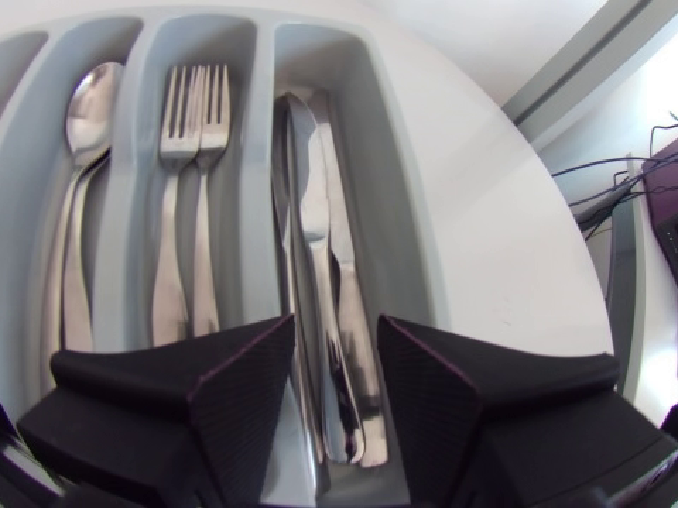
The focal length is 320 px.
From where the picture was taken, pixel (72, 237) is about twelve centimetres away.
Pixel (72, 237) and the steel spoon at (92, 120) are six centimetres apart.
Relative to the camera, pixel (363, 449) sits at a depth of thirteen centimetres.
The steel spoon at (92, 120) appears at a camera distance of twelve centimetres.
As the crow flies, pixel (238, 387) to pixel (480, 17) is fifty-seven centimetres.
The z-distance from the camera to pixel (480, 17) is thirty-eight centimetres.
